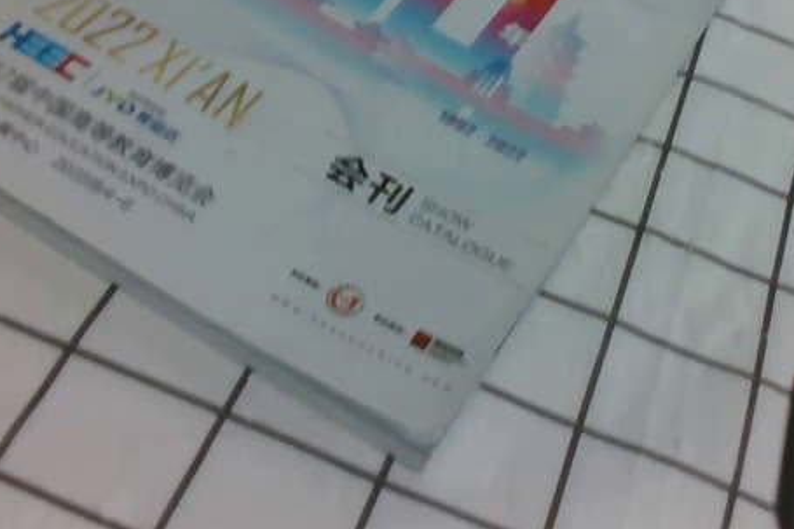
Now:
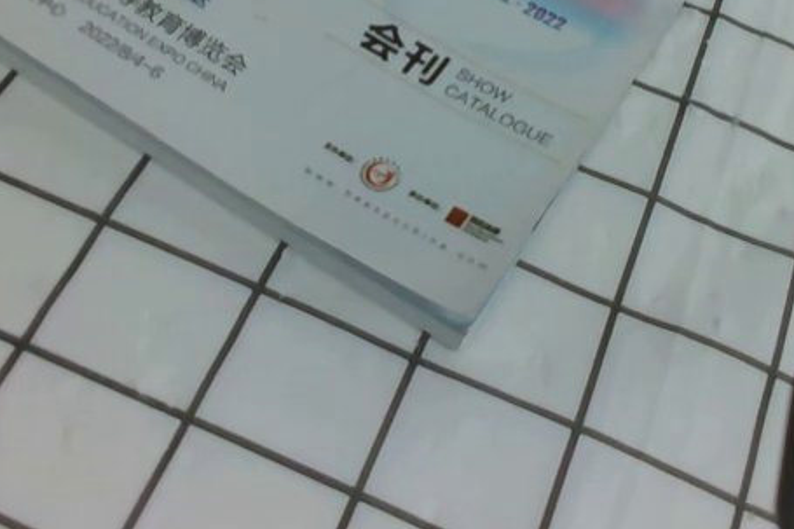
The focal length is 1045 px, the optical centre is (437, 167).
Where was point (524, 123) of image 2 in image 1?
[486, 249]
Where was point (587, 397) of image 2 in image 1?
[551, 517]
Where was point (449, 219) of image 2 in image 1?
[413, 342]
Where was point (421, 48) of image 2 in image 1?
[386, 178]
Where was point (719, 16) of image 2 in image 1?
[671, 149]
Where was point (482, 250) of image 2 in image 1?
[446, 373]
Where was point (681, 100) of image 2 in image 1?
[637, 228]
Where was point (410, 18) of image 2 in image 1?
[375, 150]
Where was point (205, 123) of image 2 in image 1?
[173, 251]
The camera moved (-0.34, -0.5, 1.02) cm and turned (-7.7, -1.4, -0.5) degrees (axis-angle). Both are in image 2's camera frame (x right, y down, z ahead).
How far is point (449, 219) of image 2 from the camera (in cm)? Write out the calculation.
Match in image 1: (413, 342)
Lens distortion: small
Without the rotation = (413, 342) rotated by (7.7, 1.4, 0.5) degrees = (438, 200)
Shift in y = 200 - 219 = -19 px
Pixels from centre = 200 - 167 = 33 px
Depth = (focal length * move down - pixels from centre * move ahead) / shift = (1045 * (-0.5) - 33 * 1.02) / (-19) = (-522.5 - 33.66) / (-19) = -556.16 / (-19) = 29.3 cm
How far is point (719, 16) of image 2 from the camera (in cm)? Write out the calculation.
Match in image 1: (671, 149)
Lens distortion: small
Without the rotation = (671, 149) rotated by (7.7, 1.4, 0.5) degrees = (702, 9)
Shift in x = 702 - 719 = -17 px
Pixels from centre = 702 - 437 = 265 px
Depth = (focal length * move right - pixels from centre * move ahead) / shift = (1045 * (-0.34) - 265 * 1.02) / (-17) = (-355.3 - 270.3) / (-17) = -625.6 / (-17) = 36.8 cm
